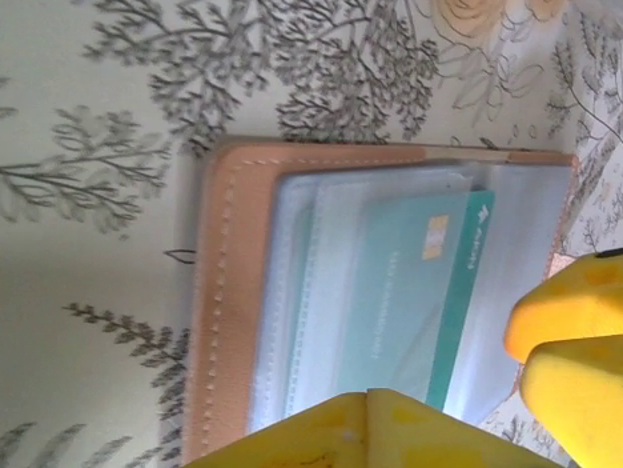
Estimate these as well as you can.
Input: How much distance separates the camera from the point at column 409, row 334? (in cm) Reply in plain English.
Output: The depth is 13.3 cm.
Input: how far away is the point at column 25, row 268 from the camera in this shot
(in cm) Reply in plain English.
Output: About 7.4 cm.
Input: Give me the difference in range between the point at column 497, row 188 and the point at column 284, row 159, the first being farther. (in cm) Reply in plain English.
Output: The gap is 5.7 cm.
Input: Find the depth of the point at column 579, row 363. (in cm) Reply in plain English.
Output: Around 10.3 cm.
Input: Looking at this photo, what's the depth of the point at column 257, row 275? (in cm) Reply in plain English.
Output: It's 9.6 cm away.
